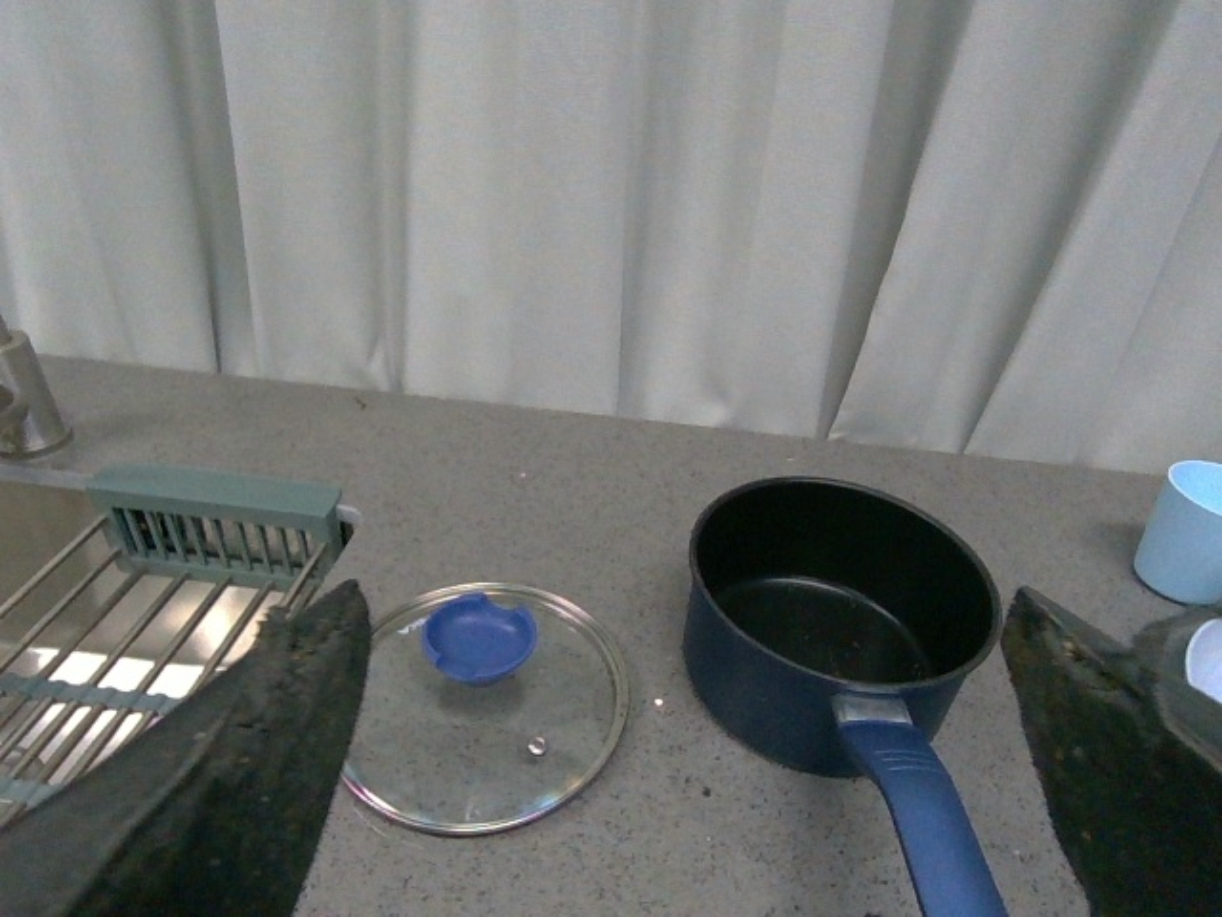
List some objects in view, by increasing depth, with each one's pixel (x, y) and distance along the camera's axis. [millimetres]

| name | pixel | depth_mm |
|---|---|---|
| glass pot lid | [487, 707] | 431 |
| dark blue saucepan | [833, 627] | 498 |
| light blue cup | [1179, 554] | 533 |
| white curtain | [993, 226] | 592 |
| dish drying rack | [176, 574] | 620 |

